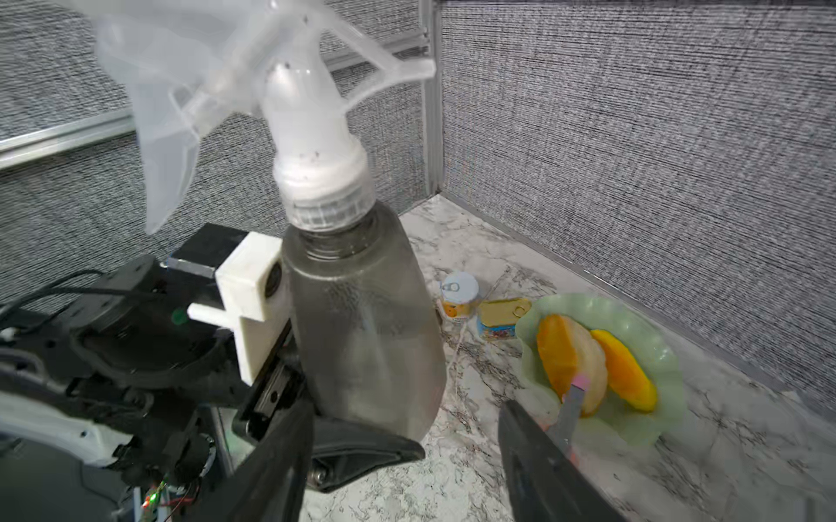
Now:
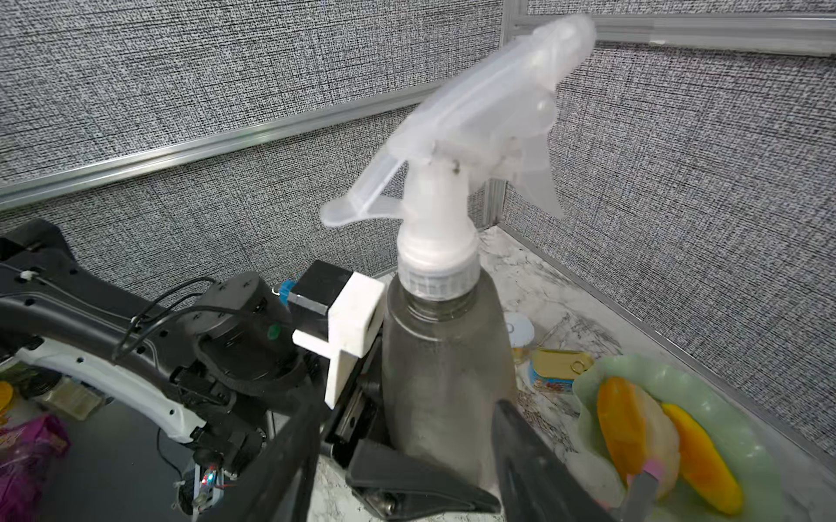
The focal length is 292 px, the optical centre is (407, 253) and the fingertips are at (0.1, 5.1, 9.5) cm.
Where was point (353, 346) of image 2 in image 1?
[252, 310]
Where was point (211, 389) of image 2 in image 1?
[123, 396]
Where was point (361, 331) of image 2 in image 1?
[256, 290]
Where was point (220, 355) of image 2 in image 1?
[115, 350]
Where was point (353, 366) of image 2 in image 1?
[275, 340]
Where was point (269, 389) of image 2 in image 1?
[182, 379]
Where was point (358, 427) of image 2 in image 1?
[281, 401]
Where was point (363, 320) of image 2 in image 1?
[257, 277]
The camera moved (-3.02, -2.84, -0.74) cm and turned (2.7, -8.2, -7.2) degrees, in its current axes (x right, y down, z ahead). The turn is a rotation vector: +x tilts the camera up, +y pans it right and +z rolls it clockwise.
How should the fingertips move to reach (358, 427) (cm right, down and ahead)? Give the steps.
In image 1: (281, 401)
Lens distortion: small
With the camera's turn undone = (281, 401) rotated by (-2.7, 8.2, 7.2) degrees = (308, 396)
Disparity in x = 308 − 358 = -50 px
Pixels from centre = 308 − 407 = -99 px
Depth = (focal length × move right − pixels from centre × move ahead) ÷ disparity = (292 × (-3.02) − (-99) × (-0.74)) ÷ (-50) = (-881.84 − 73.26) ÷ (-50) = -955.1 ÷ (-50) = 19.1 cm
Right of the camera ≈ -3.2 cm
Down from the camera ≈ 10.6 cm
Offset = (right, down, depth) − fingertips = (-3.2, 10.6, 19.1) − (0.1, 5.1, 9.5) = (-3.3, 5.5, 9.6) cm
If I closed now, would that point be between the fingertips? no
